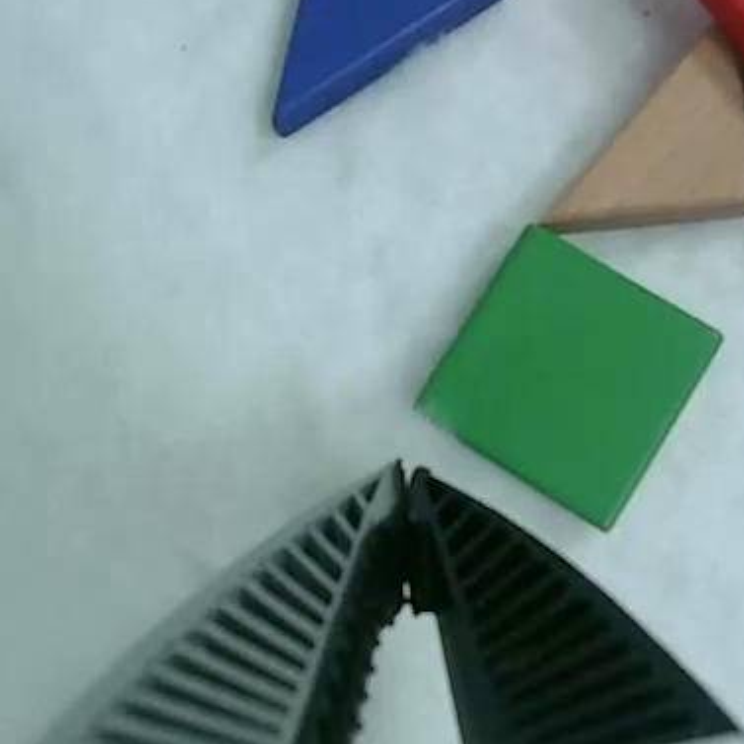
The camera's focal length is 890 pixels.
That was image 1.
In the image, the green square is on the right.
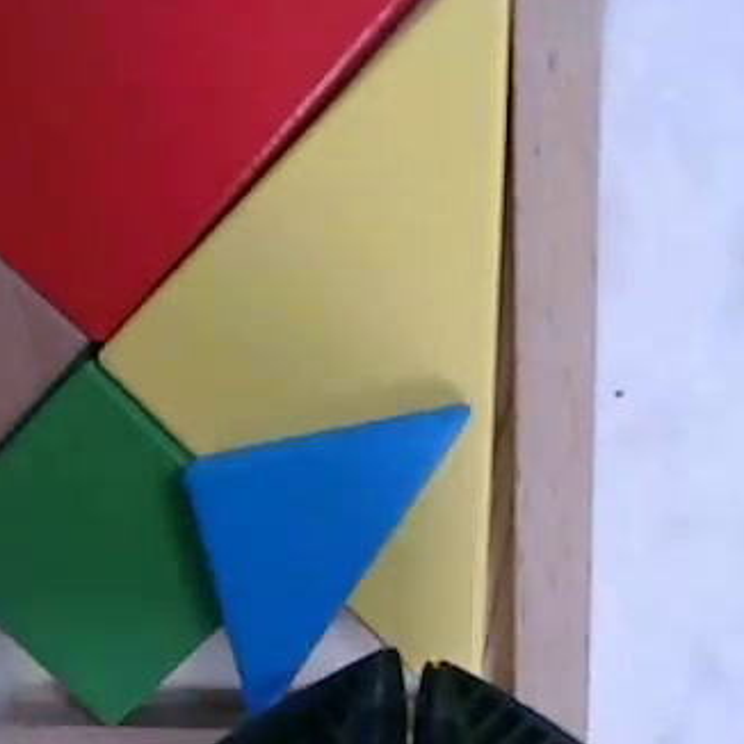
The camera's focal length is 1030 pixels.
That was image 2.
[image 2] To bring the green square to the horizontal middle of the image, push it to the right.
